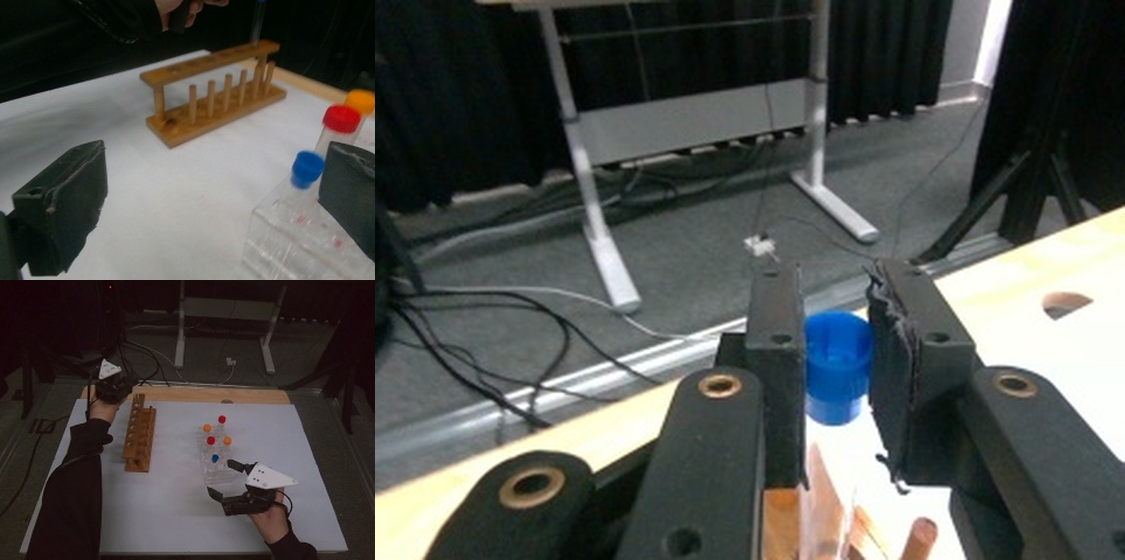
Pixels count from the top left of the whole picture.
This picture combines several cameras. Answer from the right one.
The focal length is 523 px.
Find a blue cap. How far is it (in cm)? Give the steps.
Position in the image: (836, 364)
Endpoints: (838, 310), (838, 424)
Size in the image = 424 - 310 = 114 px
Physical size ≈ 2.1 cm
Depth = focal length × physical size / size in the image = 523 × 2.1 / 114 = 9.6 cm
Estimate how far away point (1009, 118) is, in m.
1.351
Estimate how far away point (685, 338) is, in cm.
127.7
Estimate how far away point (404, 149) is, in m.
1.631
